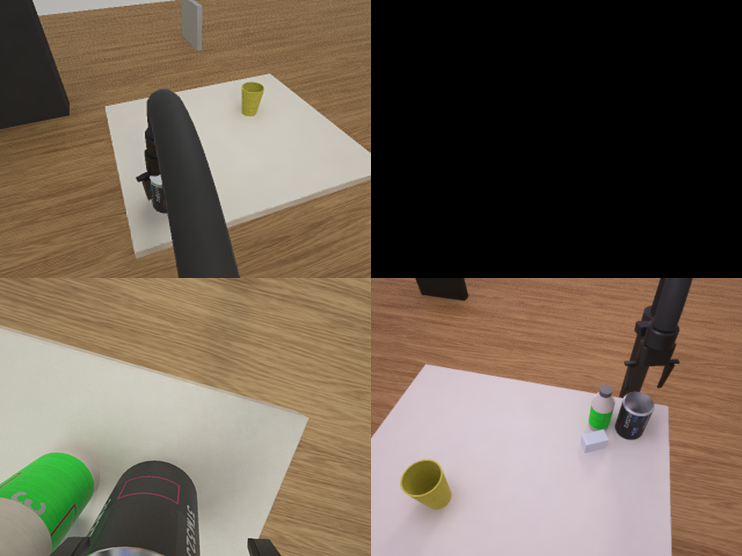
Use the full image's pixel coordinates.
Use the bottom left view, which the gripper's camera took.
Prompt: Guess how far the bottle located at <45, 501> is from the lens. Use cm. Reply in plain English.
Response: The camera is separated from the bottle located at <45, 501> by 15.2 cm.

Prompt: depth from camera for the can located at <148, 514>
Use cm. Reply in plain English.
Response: The camera is separated from the can located at <148, 514> by 14.3 cm.

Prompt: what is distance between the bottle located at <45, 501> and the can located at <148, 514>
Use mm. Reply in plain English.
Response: A straight line from the bottle located at <45, 501> to the can located at <148, 514> would be 65 mm long.

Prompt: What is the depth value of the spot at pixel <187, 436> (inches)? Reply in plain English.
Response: In camera coordinates, the spot at pixel <187, 436> has a depth of 8.5 in.

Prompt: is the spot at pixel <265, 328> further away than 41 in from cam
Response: No.

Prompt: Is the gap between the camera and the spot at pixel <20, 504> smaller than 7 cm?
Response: No.

